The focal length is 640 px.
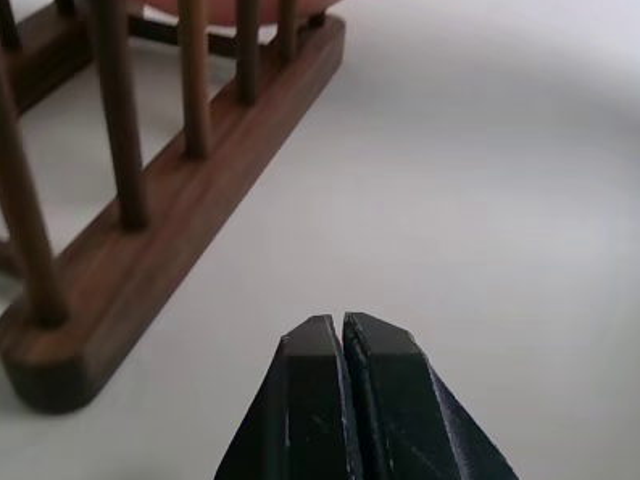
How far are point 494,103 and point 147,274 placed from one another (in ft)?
0.600

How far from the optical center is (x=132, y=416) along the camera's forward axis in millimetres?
152

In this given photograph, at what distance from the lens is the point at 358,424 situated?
72mm

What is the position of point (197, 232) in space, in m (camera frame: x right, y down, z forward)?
(-0.037, -0.002, 0.190)

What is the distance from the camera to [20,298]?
148mm

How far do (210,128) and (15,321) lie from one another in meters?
0.085

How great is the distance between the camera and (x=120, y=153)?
0.513 feet

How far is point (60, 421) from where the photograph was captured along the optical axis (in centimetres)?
14.9

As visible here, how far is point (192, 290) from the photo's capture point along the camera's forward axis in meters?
0.187

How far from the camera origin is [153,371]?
16.3 cm

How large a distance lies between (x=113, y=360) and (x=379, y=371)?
0.101 metres

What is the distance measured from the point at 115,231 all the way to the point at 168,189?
0.95 inches

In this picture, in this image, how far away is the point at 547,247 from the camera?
0.704ft

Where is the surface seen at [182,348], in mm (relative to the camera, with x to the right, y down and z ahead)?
(-37, 30, 170)

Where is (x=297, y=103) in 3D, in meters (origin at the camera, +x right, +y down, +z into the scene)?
(-0.009, -0.053, 0.252)

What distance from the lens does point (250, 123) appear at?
0.723 feet
